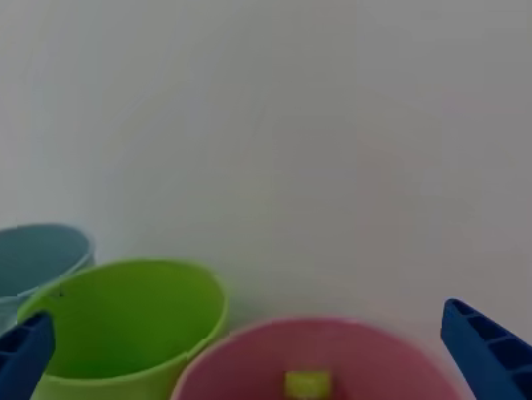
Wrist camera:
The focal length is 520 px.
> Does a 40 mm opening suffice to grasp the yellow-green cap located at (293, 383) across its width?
Yes
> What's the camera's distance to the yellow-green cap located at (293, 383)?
358 mm
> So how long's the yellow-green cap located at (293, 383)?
32 mm
